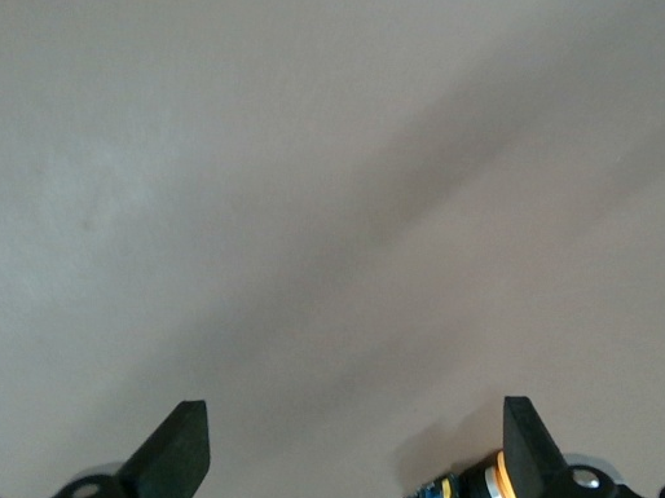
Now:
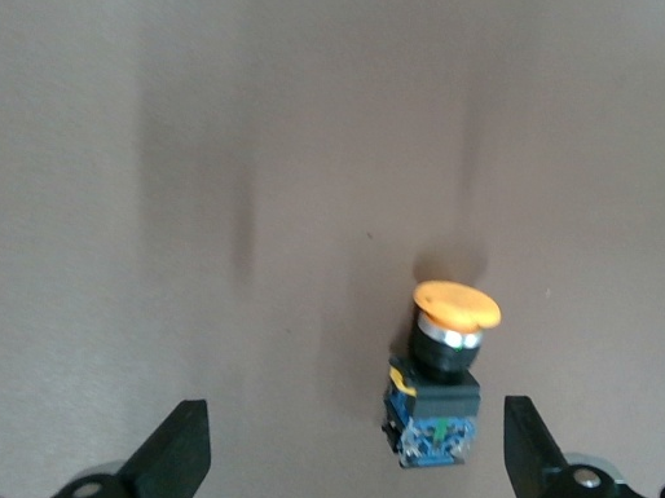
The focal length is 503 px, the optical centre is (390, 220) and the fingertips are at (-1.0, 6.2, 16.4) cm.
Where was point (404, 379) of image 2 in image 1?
[451, 495]
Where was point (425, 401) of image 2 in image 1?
out of view
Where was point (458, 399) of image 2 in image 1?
out of view
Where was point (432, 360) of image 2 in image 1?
out of view
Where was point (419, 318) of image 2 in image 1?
[489, 469]
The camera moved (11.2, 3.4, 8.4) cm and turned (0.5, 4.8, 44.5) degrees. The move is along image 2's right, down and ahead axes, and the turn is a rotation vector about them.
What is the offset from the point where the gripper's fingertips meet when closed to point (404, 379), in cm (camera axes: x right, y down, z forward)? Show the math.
Same point in image 1: (451, 495)
Lens distortion: small
With the camera's turn undone = (451, 495) rotated by (-0.5, -4.8, -44.5) degrees = (586, 390)
Shift in x = 586 - 404 = 182 px
Pixels from centre = 586 - 390 = 196 px
Depth = (focal length · move right - pixels from centre · move ahead) / shift = (503 · 11.2 - 196 · 8.4) / 182 = (5633.6 - 1646.4) / 182 = 3987.2 / 182 = 21.9 cm
Right of the camera = (x - centre x) · depth / focal length = (404 - 390) · 21.9 / 503 = 0.6 cm
Down from the camera = (y - centre y) · depth / focal length = (379 - 220) · 21.9 / 503 = 6.9 cm
Offset = (right, down, depth) - fingertips = (0.6, 6.9, 21.9) - (-1.0, 6.2, 16.4) = (1.6, 0.7, 5.5) cm
Would the fingertips close on that exact spot? no
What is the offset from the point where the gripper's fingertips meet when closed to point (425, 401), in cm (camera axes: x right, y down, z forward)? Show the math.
Same point in image 1: out of view, so can't triangulate
Depth ≈ 21.8 cm
Right of the camera = (x - centre x) · depth / focal length = (425 - 390) · 21.8 / 503 = 1.5 cm
Down from the camera = (y - centre y) · depth / focal length = (401 - 220) · 21.8 / 503 = 7.8 cm
Offset = (right, down, depth) - fingertips = (1.5, 7.8, 21.8) - (-1.0, 6.2, 16.4) = (2.5, 1.6, 5.4) cm
Would the fingertips close on that exact spot? no
